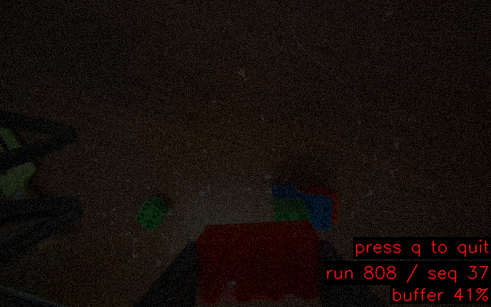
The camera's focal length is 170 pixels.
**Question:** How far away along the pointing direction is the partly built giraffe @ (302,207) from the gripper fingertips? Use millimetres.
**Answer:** 59 mm.

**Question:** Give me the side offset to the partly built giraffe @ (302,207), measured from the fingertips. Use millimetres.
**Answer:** Right 44 mm.

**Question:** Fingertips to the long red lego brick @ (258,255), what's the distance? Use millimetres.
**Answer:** 15 mm.

